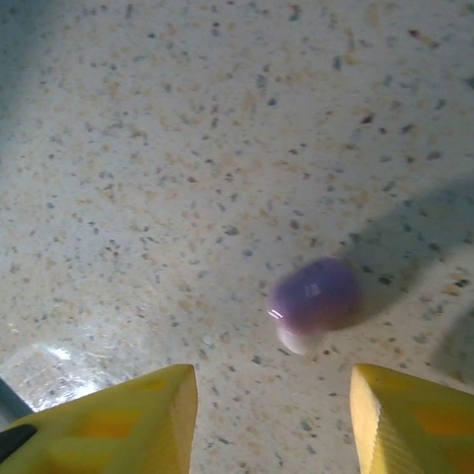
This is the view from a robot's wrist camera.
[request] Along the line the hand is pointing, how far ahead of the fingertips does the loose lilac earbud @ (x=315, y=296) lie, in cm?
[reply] 1.5cm
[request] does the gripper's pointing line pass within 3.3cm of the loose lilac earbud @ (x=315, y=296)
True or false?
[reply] true
